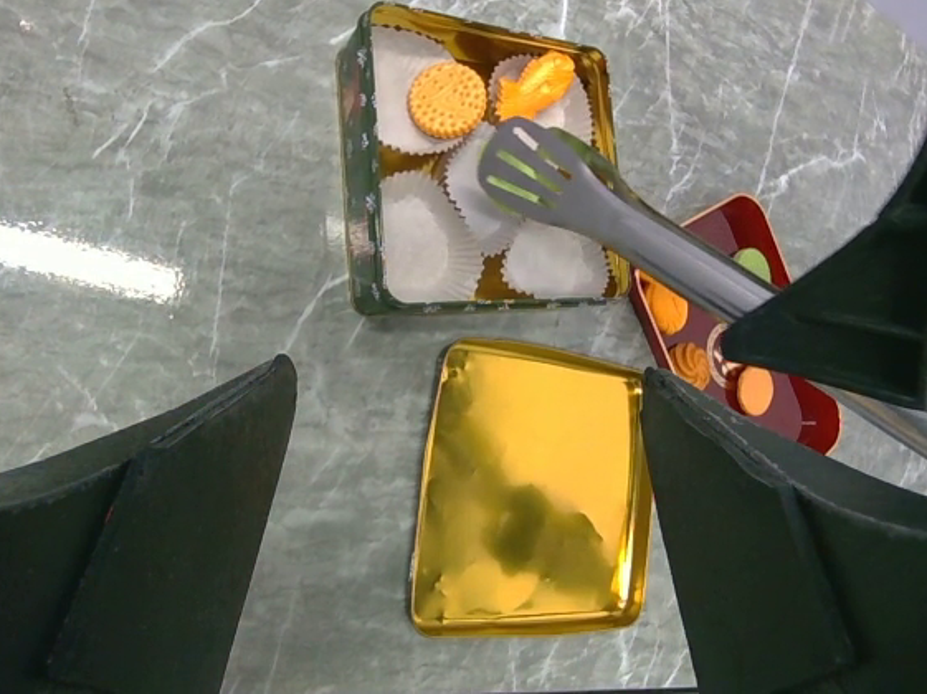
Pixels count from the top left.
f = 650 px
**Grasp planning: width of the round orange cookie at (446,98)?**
Around 49 millimeters across.

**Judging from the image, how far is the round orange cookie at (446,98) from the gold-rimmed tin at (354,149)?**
Just about 72 millimeters.

